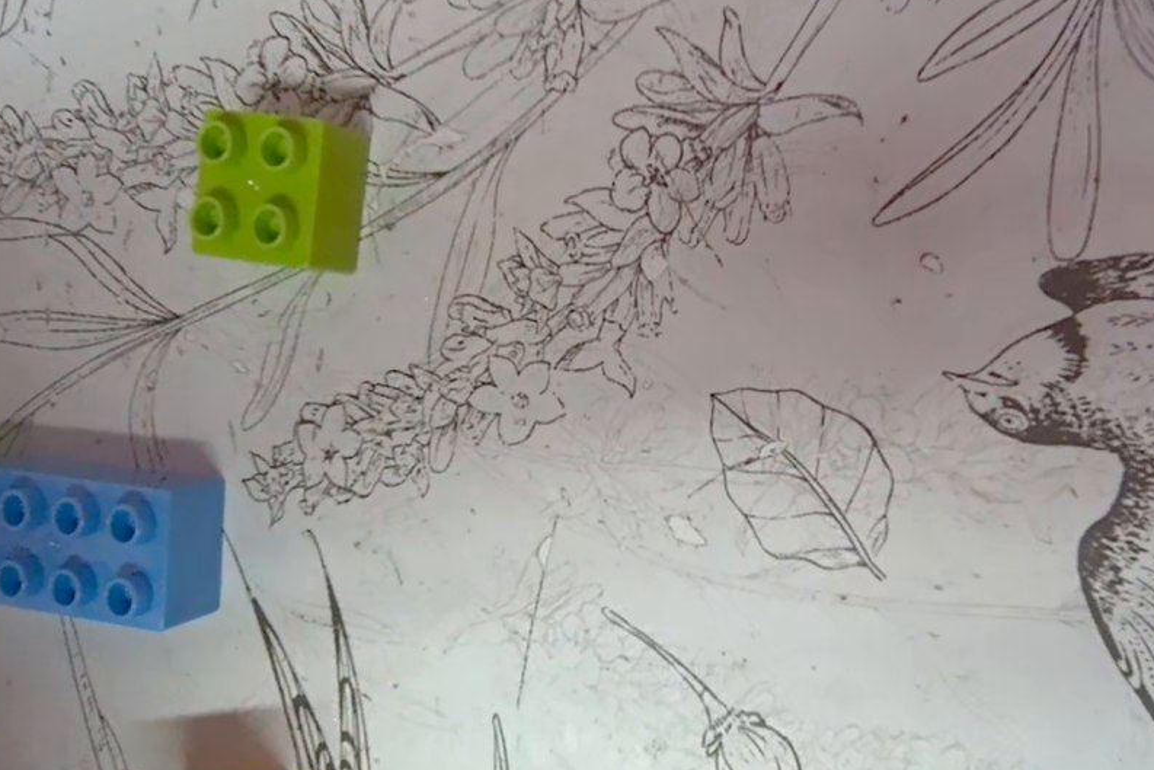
> What distance separates the long blue brick @ (79,543) from the camera? Answer in a sentence.
The scene depth at the long blue brick @ (79,543) is 0.236 metres.
> Where along the depth axis is the lime brick @ (283,168), counting from the camera? Answer in a sentence.
The camera sees the lime brick @ (283,168) at a depth of 0.216 metres.
> how wide the lime brick @ (283,168) is? Tell me briefly.
The lime brick @ (283,168) has a width of 0.036 metres.
